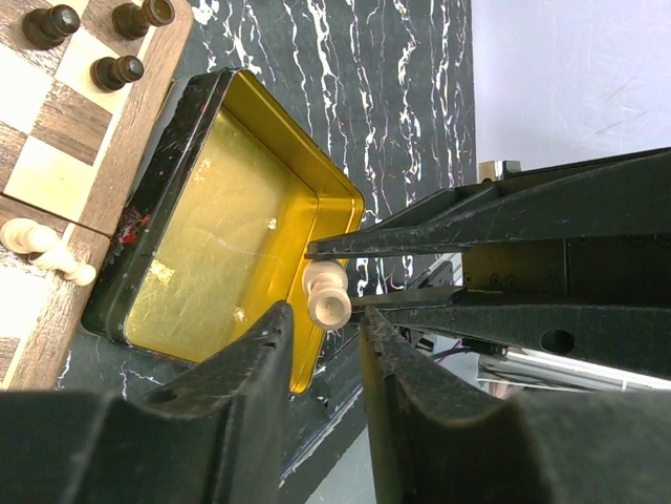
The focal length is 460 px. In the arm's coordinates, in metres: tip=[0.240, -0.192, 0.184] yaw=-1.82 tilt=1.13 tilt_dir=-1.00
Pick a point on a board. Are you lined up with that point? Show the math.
Board: at (20, 144)
Going straight down, the gripper lands at: (324, 310)
Error right in the picture ≈ -0.027 m
Error up in the picture ≈ 0.058 m
Picture right, in the arm's axes = (cos(yaw), sin(yaw)) = (cos(-1.82), sin(-1.82)) = (-0.247, -0.969)
Picture up, in the arm's axes = (-sin(yaw), cos(yaw)) = (0.969, -0.247)
Move = error right · picture right + error up · picture up = -0.027 · (-0.247, -0.969) + 0.058 · (0.969, -0.247) = (0.063, 0.012) m
Target = tip + move = (0.240, -0.192) + (0.063, 0.012) = (0.303, -0.180) m
Length of the move = √(0.063² + 0.012²) = 0.064 m
Lined up (within 0.02 m)? 0.064 ≥ 0.02, so no
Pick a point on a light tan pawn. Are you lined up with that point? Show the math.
Light tan pawn: at (325, 280)
Going straight down, the gripper lands at: (324, 310)
Error right in the picture ≈ -0.001 m
Error up in the picture ≈ 0.010 m
Picture right, in the arm's axes = (cos(yaw), sin(yaw)) = (cos(-1.82), sin(-1.82)) = (-0.247, -0.969)
Picture up, in the arm's axes = (-sin(yaw), cos(yaw)) = (0.969, -0.247)
Move = error right · picture right + error up · picture up = -0.001 · (-0.247, -0.969) + 0.010 · (0.969, -0.247) = (0.010, -0.002) m
Target = tip + move = (0.240, -0.192) + (0.010, -0.002) = (0.250, -0.194) m
Length of the move = √(0.010² + (-0.002)²) = 0.010 m
Lined up (within 0.02 m)? 0.010 < 0.02, so yes
